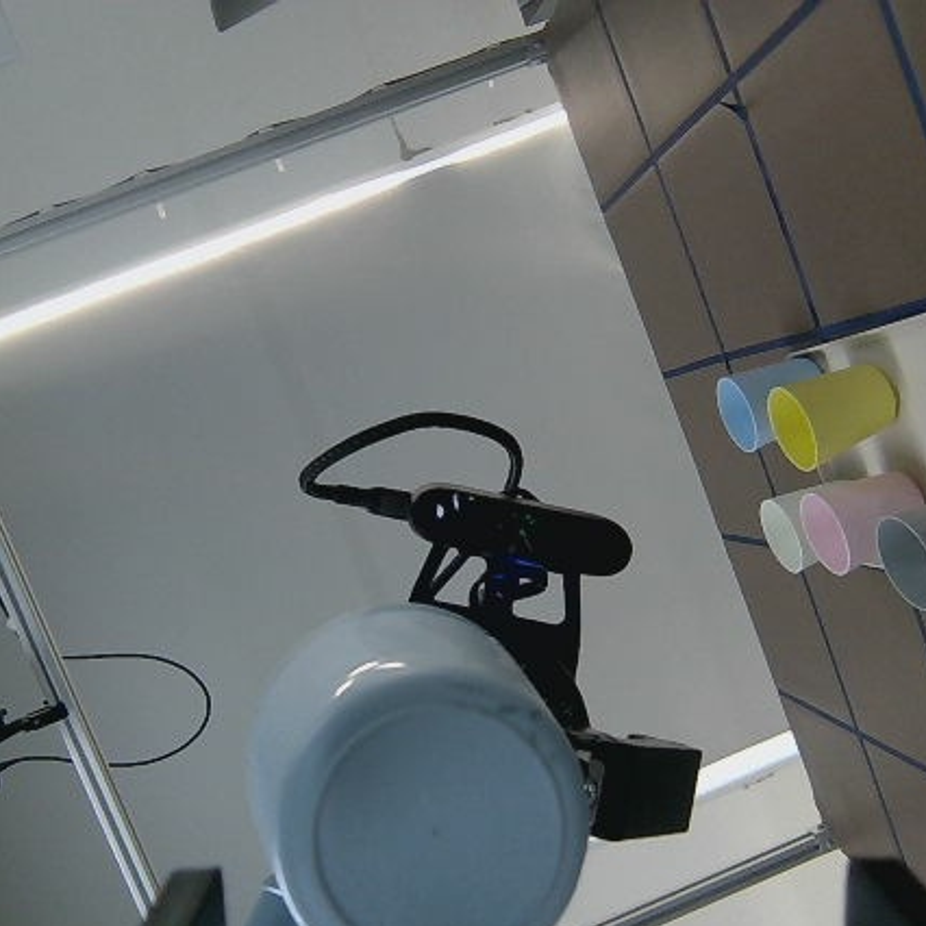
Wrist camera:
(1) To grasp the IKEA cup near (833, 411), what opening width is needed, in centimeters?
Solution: 6.5 centimeters
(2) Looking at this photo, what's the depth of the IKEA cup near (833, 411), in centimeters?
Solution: 82.9 centimeters
